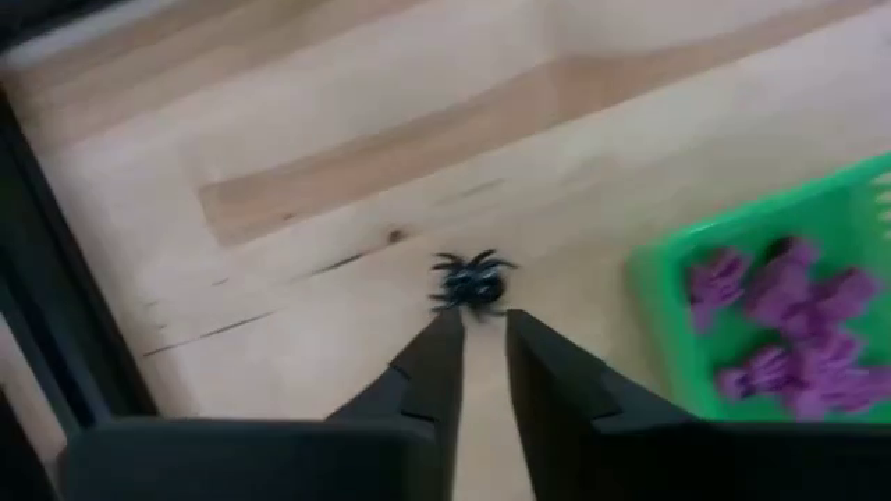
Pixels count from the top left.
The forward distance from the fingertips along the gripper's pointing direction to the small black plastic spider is 5.9 cm.
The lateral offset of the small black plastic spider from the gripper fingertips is 0.2 cm to the left.
